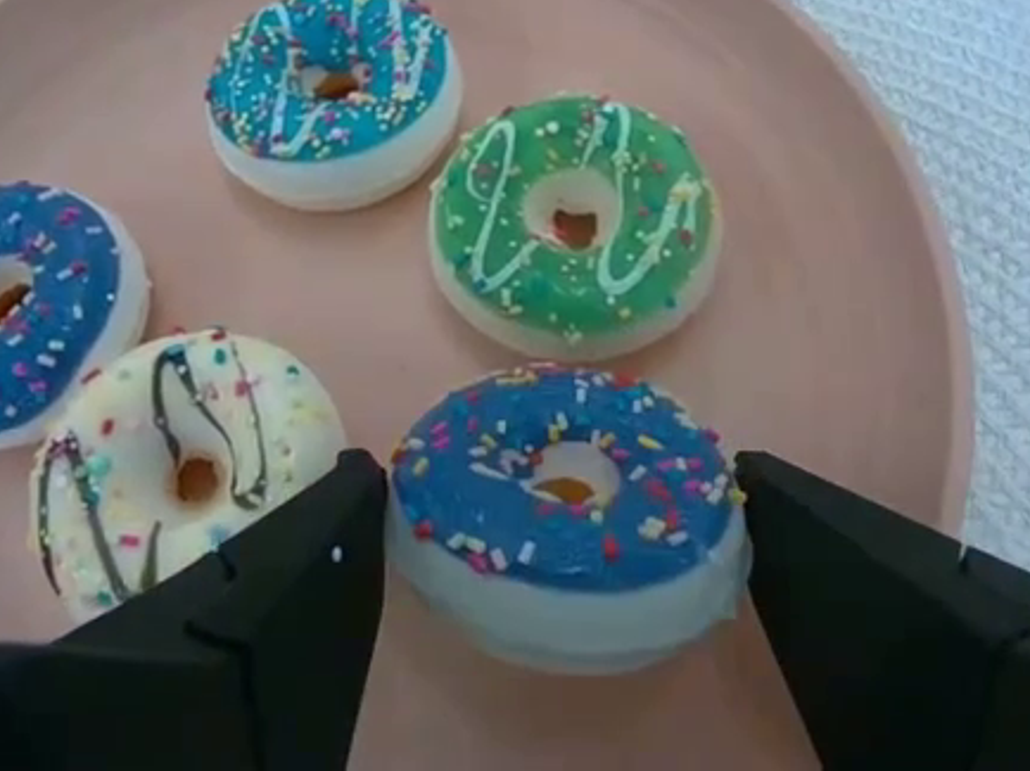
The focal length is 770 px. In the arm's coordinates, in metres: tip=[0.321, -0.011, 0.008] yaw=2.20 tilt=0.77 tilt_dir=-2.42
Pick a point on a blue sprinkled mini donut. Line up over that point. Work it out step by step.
Blue sprinkled mini donut: at (563, 513)
Spot straight below the gripper: (555, 483)
Gap right in the picture ≈ 0.001 m
Gap up in the picture ≈ -0.007 m
Picture right, in the arm's axes = (cos(yaw), sin(yaw)) = (cos(2.20), sin(2.20)) = (-0.589, 0.808)
Picture up, in the arm's axes = (-sin(yaw), cos(yaw)) = (-0.808, -0.589)
Move = gap right · picture right + gap up · picture up = 0.001 · (-0.589, 0.808) + (-0.007) · (-0.808, -0.589) = (0.005, 0.005) m
Target = tip + move = (0.321, -0.011) + (0.005, 0.005) = (0.326, -0.006) m
Distance to move = √(0.005² + 0.005²) = 0.007 m
Lined up before the move (within 0.02 m)? 0.007 < 0.02, so yes
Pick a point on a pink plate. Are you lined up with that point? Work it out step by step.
Pink plate: at (843, 228)
Spot straight below the gripper: (555, 483)
Gap right in the picture ≈ 0.047 m
Gap up in the picture ≈ 0.041 m
Picture right, in the arm's axes = (cos(yaw), sin(yaw)) = (cos(2.20), sin(2.20)) = (-0.589, 0.808)
Picture up, in the arm's axes = (-sin(yaw), cos(yaw)) = (-0.808, -0.589)
Move = gap right · picture right + gap up · picture up = 0.047 · (-0.589, 0.808) + 0.041 · (-0.808, -0.589) = (-0.061, 0.014) m
Target = tip + move = (0.321, -0.011) + (-0.061, 0.014) = (0.260, 0.003) m
Distance to move = √((-0.061)² + 0.014²) = 0.063 m
Lined up (within 0.02 m)? 0.063 ≥ 0.02, so no
